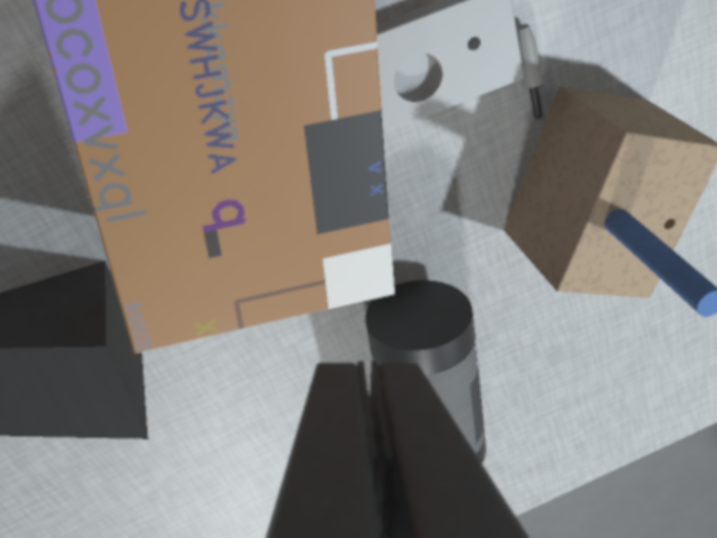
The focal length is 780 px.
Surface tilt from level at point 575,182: 90 deg
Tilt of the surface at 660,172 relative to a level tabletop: 0 deg
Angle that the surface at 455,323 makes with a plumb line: 0 deg
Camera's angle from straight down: 38 deg
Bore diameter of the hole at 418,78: 2.2 centimeters
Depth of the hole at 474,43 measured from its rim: 0.5 centimeters
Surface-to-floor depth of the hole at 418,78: 0.6 centimeters
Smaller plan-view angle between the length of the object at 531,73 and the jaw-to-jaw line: 71 deg
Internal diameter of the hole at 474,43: 0.6 centimeters
